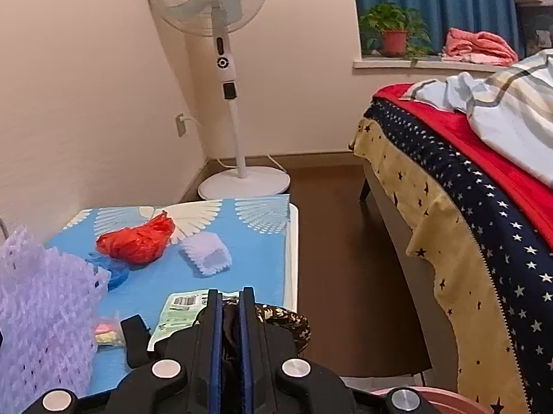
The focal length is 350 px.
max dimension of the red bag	4.4 inches.
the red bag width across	2.2 inches.
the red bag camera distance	20.1 inches.
